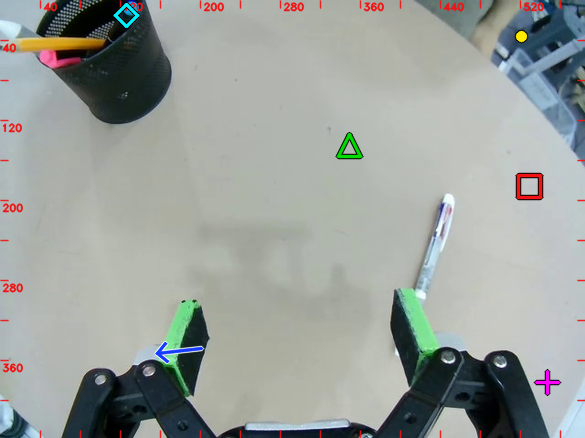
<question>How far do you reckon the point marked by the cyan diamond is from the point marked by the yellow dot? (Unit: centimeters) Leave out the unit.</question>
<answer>180.4</answer>
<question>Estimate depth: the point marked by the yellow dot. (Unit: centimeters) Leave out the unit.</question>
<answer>116.8</answer>
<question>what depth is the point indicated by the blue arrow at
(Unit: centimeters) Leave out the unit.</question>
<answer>10.0</answer>
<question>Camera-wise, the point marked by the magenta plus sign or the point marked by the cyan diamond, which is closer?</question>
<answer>point marked by the cyan diamond</answer>
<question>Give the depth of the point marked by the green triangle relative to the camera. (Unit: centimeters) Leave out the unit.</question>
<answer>25.9</answer>
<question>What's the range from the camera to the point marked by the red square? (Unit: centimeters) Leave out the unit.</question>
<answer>28.4</answer>
